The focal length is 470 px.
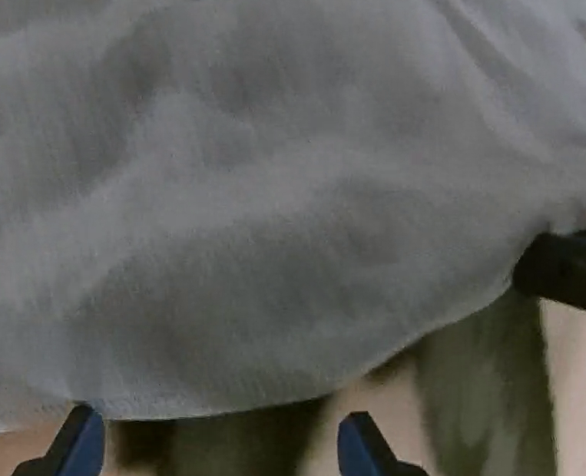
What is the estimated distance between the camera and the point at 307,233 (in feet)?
0.458

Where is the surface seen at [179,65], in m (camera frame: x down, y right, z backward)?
(-0.065, -0.040, -0.163)

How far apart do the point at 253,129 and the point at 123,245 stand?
0.199ft

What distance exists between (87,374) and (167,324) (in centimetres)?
2.7

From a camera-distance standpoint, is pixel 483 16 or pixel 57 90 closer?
pixel 57 90

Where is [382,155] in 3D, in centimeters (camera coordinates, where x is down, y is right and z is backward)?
(-3.0, 3.2, -16.4)

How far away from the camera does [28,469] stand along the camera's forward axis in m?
0.077

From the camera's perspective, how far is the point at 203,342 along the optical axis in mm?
128

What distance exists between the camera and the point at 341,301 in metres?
0.138

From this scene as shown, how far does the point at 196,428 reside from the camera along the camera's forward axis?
0.130 metres

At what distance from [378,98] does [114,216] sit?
10.9 centimetres

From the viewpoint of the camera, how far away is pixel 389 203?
5.85 inches

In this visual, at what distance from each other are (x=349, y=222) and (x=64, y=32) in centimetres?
13.1

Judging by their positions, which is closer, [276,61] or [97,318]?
[97,318]

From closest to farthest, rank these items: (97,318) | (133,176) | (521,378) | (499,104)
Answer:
(97,318) → (133,176) → (521,378) → (499,104)

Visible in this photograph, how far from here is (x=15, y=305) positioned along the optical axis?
117 millimetres

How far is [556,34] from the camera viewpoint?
232 millimetres

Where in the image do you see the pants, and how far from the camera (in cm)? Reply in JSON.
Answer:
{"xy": [123, 201], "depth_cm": 13.7}
